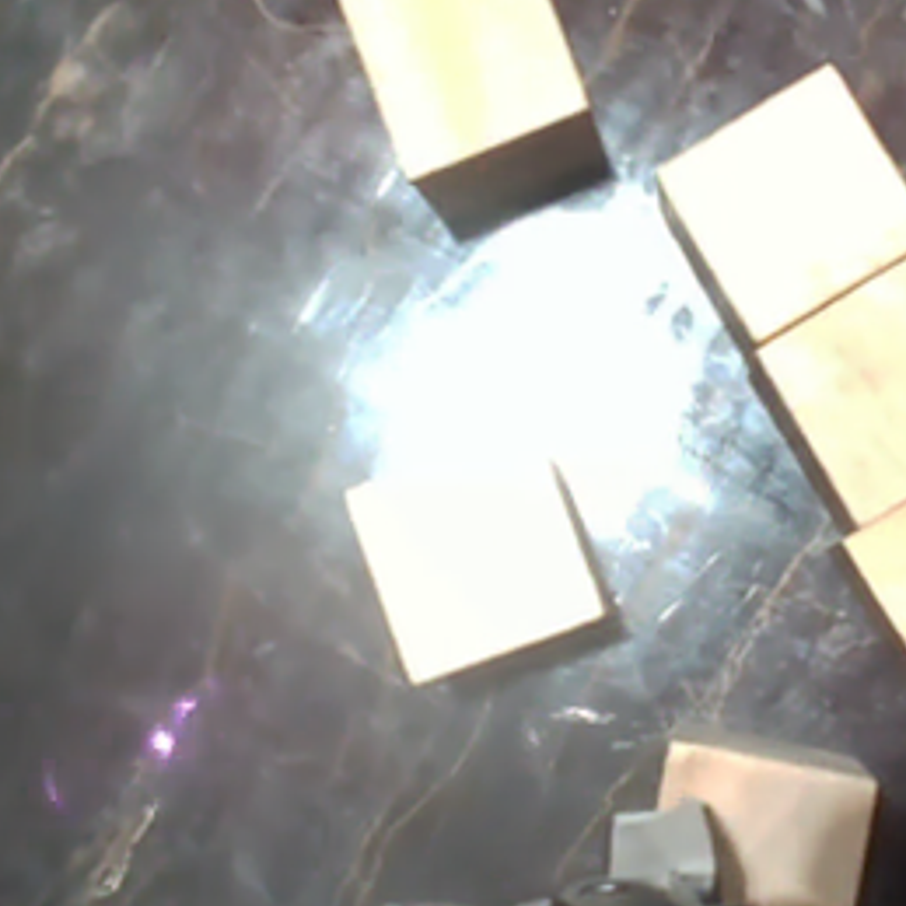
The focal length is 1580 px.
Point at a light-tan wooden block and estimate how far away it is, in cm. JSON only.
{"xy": [795, 211], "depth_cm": 22.9}
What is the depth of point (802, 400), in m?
0.23
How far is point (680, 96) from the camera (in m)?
0.26
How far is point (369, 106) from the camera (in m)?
0.26
